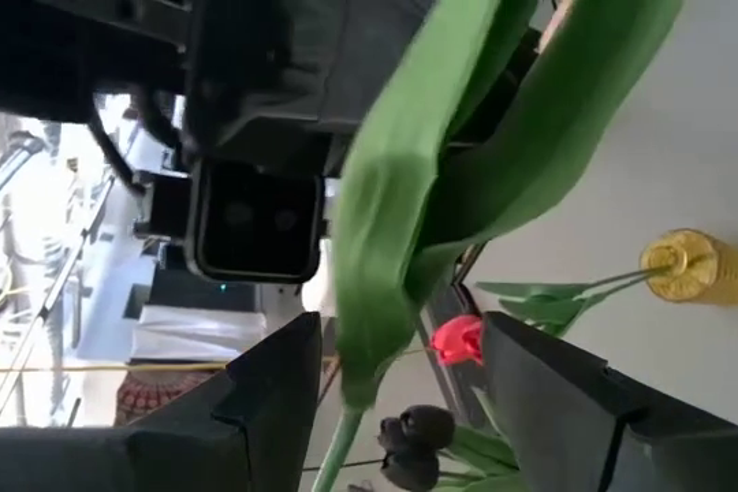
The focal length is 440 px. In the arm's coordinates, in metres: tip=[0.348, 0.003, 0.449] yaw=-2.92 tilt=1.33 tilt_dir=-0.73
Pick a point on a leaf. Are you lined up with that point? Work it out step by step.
Leaf: pixel (563, 291)
Going straight down, the gripper lands: right of the image
Gap right in the image ≈ -0.148 m
Gap up in the image ≈ 0.124 m
Image right, in the arm's axes = (cos(yaw), sin(yaw)) = (cos(-2.92), sin(-2.92)) = (-0.976, -0.220)
Image up, in the arm's axes = (-sin(yaw), cos(yaw)) = (0.220, -0.976)
Move = gap right * image right + gap up * image up = -0.148 * (-0.976, -0.220) + 0.124 * (0.220, -0.976) = (0.172, -0.088) m
Goal = tip + move = (0.348, 0.003) + (0.172, -0.088) = (0.520, -0.085) m
Distance to move = sqrt(0.172^2 + (-0.088)^2) = 0.193 m
Lined up (within 0.02 m)? 0.193 >= 0.02, so no
